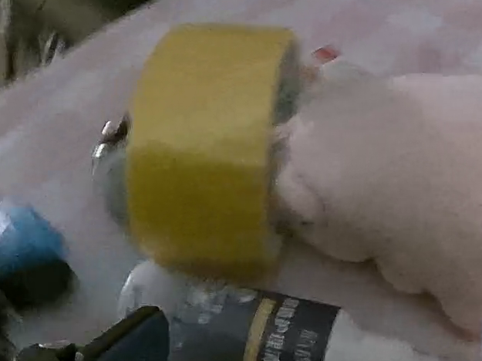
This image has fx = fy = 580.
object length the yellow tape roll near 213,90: 8 centimeters
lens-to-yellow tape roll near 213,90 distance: 17 centimeters
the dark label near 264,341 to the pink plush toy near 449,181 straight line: 7 centimeters
